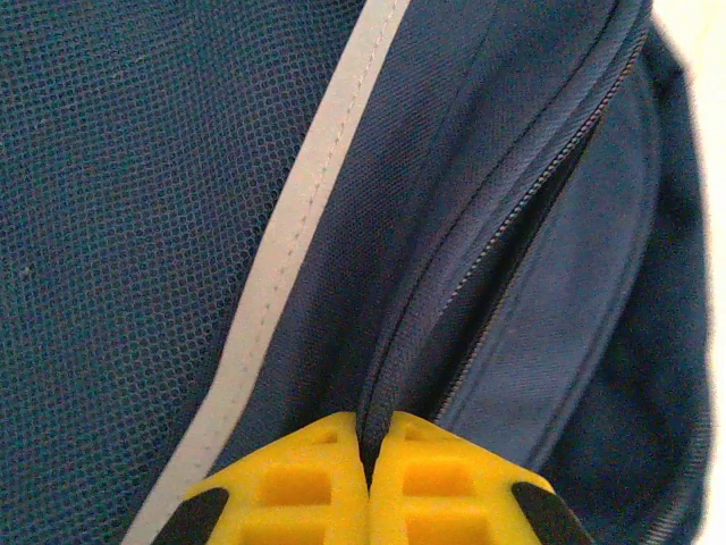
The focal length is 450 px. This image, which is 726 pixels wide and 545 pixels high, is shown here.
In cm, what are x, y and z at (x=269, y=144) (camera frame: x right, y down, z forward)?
(-2.2, -3.0, 10.6)

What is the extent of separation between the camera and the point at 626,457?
0.138 meters

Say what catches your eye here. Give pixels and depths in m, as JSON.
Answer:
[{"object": "student bag", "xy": [171, 170], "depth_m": 0.107}, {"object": "zipper", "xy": [516, 199], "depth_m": 0.080}]

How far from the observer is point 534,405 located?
12.5cm

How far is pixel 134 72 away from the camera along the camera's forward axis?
0.111 meters

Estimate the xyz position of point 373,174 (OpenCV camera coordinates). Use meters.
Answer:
(0.002, -0.023, 0.104)

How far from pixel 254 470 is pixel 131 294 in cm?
5.4

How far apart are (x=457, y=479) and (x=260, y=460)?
32mm

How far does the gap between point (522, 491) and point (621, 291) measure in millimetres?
95

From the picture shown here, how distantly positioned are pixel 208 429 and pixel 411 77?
0.300ft

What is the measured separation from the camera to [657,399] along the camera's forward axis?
0.138 metres

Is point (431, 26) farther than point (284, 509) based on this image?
Yes

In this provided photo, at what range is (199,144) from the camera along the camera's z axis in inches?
4.26

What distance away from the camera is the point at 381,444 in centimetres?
7.7

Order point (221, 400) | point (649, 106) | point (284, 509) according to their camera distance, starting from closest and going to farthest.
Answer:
point (284, 509)
point (221, 400)
point (649, 106)

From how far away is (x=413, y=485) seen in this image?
0.073 m

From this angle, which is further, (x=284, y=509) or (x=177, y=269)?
(x=177, y=269)

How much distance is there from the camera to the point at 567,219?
13.1 centimetres
